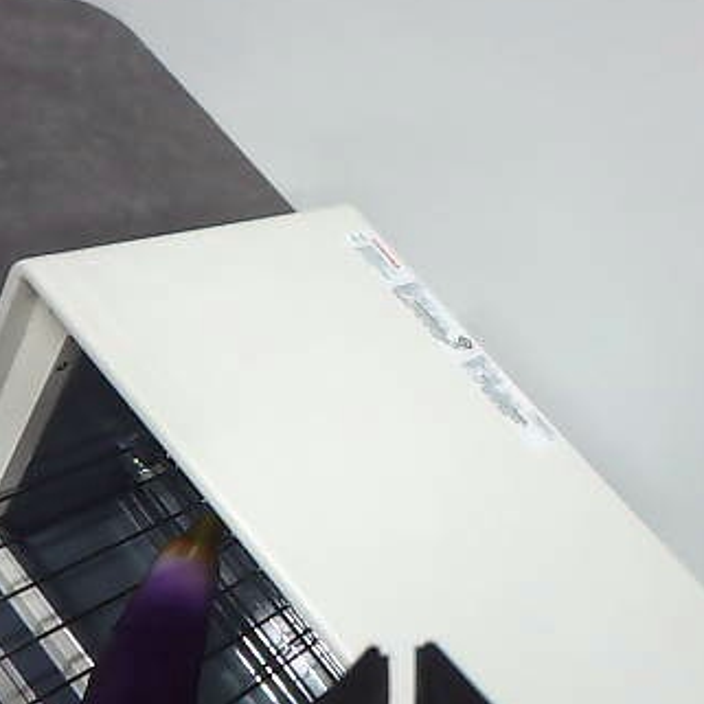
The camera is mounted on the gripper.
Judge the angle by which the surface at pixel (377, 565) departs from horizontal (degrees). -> 1
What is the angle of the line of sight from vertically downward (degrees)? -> 55
